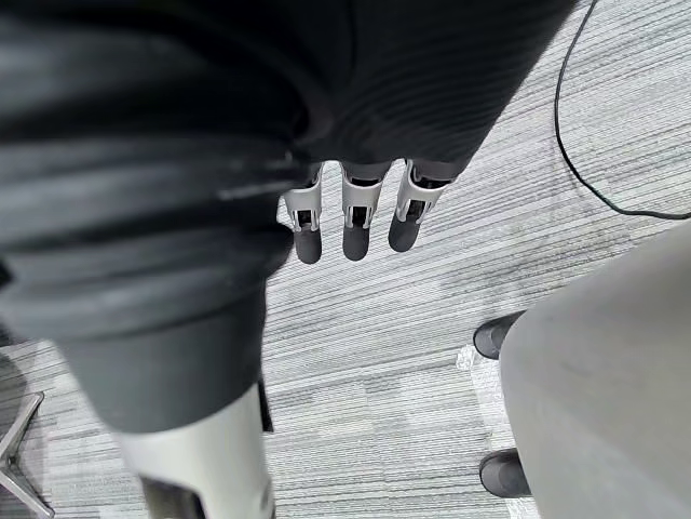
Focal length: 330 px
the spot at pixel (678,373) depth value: 4.8 in
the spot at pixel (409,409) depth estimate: 22.2 in
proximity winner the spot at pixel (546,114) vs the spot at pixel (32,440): The spot at pixel (546,114)
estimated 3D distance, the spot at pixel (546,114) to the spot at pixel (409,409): 21.3 in
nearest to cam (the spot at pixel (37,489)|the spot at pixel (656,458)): The spot at pixel (656,458)
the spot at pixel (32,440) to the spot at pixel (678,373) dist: 59.1 in
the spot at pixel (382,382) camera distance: 23.1 in
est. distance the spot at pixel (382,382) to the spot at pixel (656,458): 18.9 in
